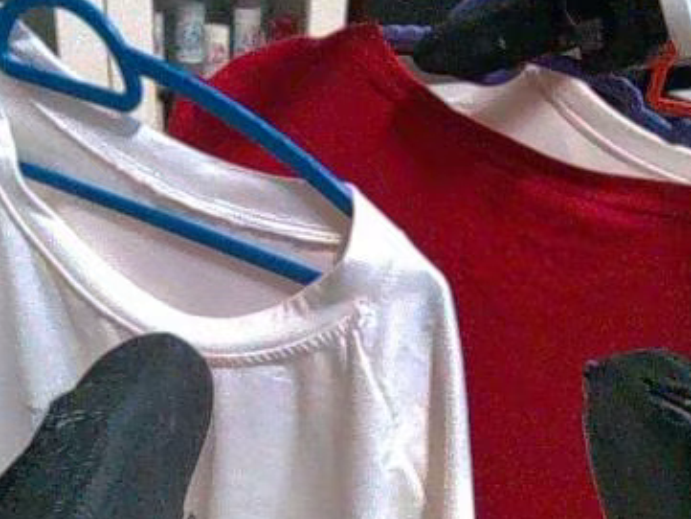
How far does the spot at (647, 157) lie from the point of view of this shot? Approximately 41.2 cm.
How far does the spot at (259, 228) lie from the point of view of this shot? Approximately 30.9 cm.
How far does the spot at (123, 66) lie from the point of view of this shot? Approximately 29.7 cm.
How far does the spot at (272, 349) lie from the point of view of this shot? Approximately 31.7 cm.
